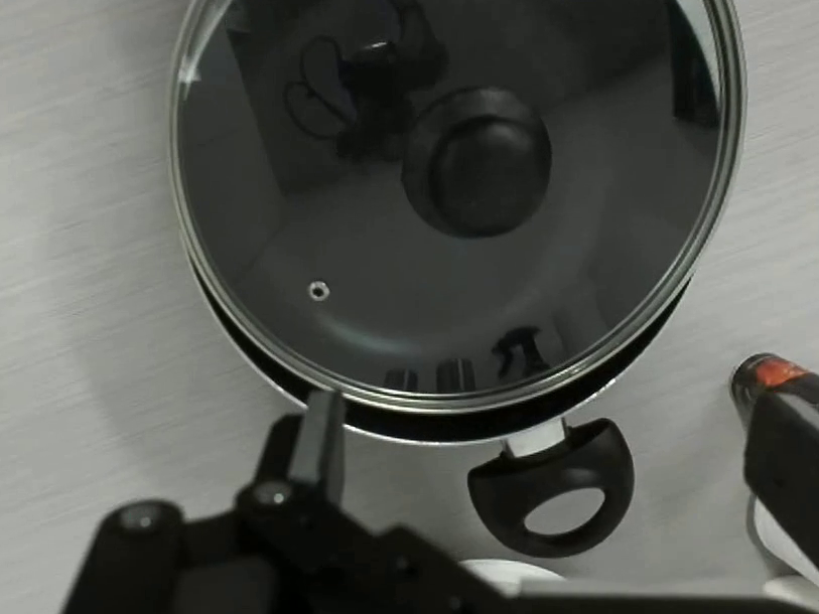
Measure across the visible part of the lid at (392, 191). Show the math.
Actual size ≈ 23.4 cm
Edge pixels: (176, 191), (724, 191)
Size in the image = 724 − 176 = 548 px
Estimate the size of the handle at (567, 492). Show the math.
Actual size ≈ 8.4 cm
Edge pixels: (483, 521), (633, 471)
Size in the image = √((633 − 483)² + (521 − 471)²) = 158 px
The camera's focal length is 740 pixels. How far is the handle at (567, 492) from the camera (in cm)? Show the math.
Distance from the camera = focal length × actual size ÷ size in the image = 740 × 8.4 ÷ 158 = 39.3 cm
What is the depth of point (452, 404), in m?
0.344
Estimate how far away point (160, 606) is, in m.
0.091
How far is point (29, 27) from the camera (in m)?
0.392
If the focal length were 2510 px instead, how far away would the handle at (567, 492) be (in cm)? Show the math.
Distance from the camera = focal length × actual size ÷ size in the image = 2510 × 8.4 ÷ 158 = 133.4 cm
